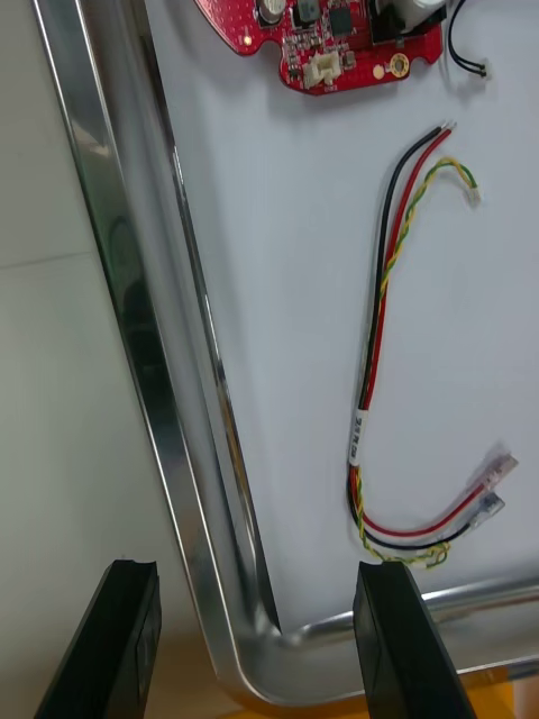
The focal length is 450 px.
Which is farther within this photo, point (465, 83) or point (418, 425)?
point (418, 425)

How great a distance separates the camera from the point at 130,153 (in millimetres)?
120

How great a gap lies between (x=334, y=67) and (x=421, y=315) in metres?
0.084

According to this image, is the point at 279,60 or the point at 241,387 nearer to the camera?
the point at 279,60

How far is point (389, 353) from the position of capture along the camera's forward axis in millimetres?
163

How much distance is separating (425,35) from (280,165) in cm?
5.5

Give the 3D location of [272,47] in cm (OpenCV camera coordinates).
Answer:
(0.4, -9.4, 13.2)

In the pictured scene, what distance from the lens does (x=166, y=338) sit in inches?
5.14

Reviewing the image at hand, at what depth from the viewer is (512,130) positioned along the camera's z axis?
0.144 meters

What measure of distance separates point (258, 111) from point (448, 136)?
0.062m

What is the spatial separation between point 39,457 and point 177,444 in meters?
0.067

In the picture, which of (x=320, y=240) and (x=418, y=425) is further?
(x=418, y=425)

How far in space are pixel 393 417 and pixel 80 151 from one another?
0.137 m

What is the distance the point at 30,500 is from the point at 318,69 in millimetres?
179

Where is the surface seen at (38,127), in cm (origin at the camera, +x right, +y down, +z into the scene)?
(-6.8, -7.1, 13.5)

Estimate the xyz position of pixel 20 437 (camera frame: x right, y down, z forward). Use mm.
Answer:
(-89, 29, 164)

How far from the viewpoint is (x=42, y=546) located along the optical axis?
0.178 metres

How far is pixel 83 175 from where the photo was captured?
0.378ft

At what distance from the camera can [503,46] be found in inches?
5.37

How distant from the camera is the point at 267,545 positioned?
7.22 inches

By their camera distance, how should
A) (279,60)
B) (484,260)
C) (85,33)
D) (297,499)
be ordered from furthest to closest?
(297,499), (484,260), (279,60), (85,33)

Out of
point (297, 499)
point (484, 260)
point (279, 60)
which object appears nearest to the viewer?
point (279, 60)

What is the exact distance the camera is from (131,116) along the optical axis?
122mm
